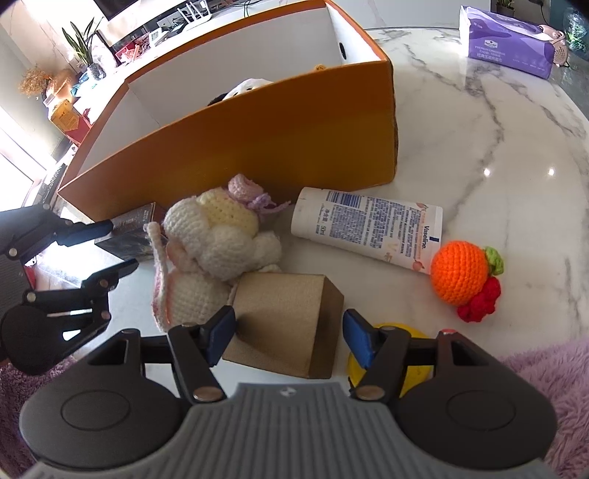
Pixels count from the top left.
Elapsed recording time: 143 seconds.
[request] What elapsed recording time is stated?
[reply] 143 seconds
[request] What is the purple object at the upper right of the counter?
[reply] It appears to be a purple soft package, possibly of tissues or wipes.
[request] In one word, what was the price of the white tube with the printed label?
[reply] Unknown
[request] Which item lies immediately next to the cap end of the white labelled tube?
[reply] The round orange crocheted item
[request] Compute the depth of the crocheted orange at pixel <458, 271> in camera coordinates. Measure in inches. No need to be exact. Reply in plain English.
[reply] The camera is 6 inches from the crocheted orange at pixel <458, 271>.
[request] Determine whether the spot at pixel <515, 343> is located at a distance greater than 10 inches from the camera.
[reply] No.
